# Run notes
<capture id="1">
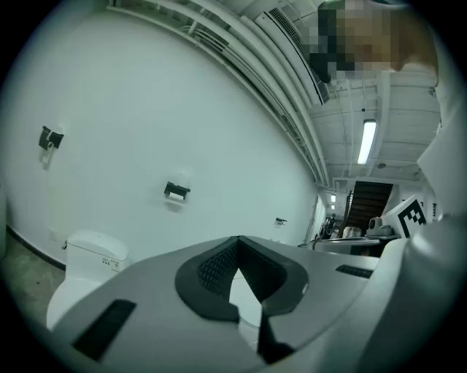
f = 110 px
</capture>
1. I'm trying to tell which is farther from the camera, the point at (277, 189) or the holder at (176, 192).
The point at (277, 189).
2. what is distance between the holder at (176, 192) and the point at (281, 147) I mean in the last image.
168.3 cm.
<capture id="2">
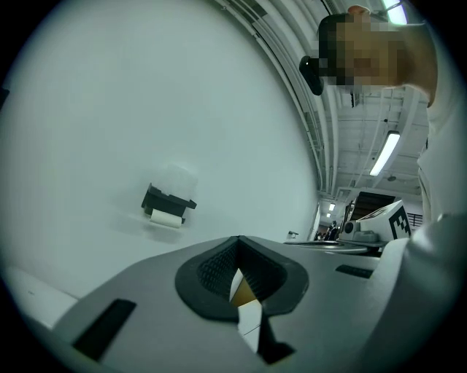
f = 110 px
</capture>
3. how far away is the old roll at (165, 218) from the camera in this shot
31.0 cm.
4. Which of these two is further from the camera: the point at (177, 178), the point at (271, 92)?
The point at (271, 92).
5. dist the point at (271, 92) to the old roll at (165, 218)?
117.6 cm.
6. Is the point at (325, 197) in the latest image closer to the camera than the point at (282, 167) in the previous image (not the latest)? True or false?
False.
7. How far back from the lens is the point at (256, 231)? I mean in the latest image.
82.0 cm.
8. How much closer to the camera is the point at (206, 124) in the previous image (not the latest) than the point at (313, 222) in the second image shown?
251.1 cm.
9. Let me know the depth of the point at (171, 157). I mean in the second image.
37.7 cm.
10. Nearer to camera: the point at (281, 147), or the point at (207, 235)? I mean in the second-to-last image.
The point at (207, 235).
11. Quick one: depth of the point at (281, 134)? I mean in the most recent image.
93.4 cm.
